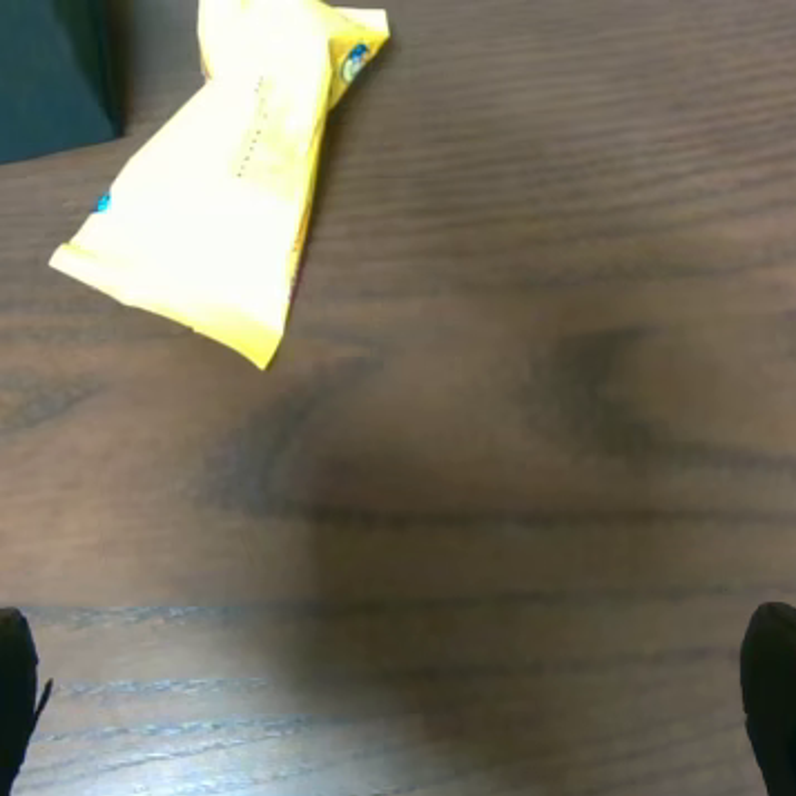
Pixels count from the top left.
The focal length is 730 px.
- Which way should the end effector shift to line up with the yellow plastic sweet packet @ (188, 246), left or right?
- That's left.
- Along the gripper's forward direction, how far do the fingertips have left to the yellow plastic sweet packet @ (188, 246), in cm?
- Around 13 cm to go.
